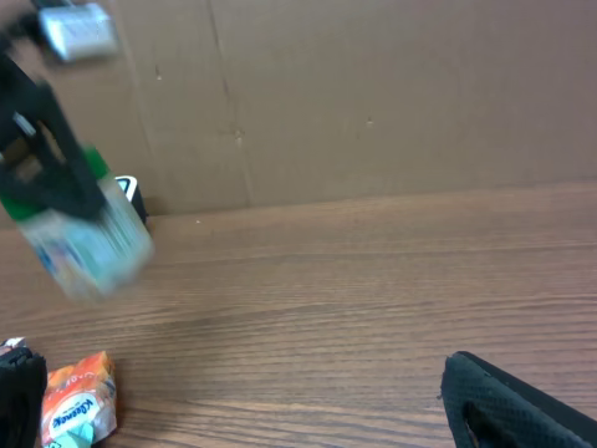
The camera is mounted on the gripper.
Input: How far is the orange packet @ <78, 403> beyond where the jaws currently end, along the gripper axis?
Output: Around 5.7 in.
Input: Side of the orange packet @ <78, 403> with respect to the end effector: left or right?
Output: Left.
